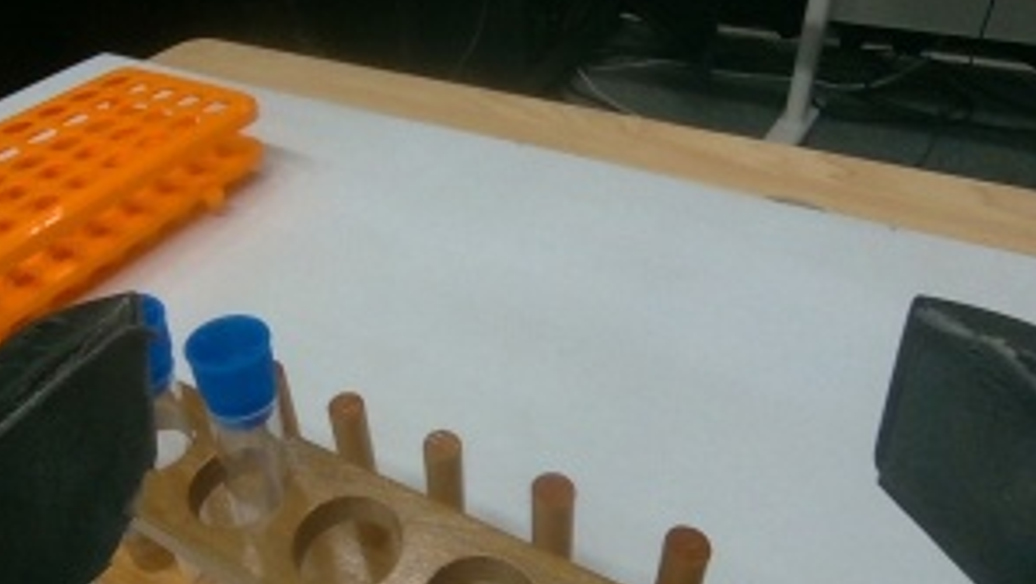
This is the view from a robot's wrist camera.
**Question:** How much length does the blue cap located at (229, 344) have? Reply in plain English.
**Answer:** 2.1 centimeters, roughly.

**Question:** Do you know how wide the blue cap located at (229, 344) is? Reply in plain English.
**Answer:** I'd estimate 1.5 centimeters.

